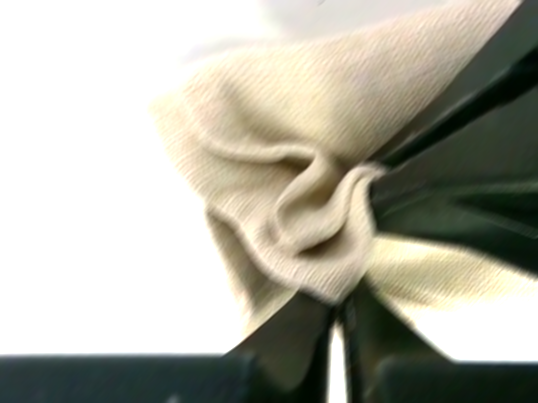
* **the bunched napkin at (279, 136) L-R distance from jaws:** 1.2 centimetres left
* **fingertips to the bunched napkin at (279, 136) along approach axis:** 1.1 centimetres
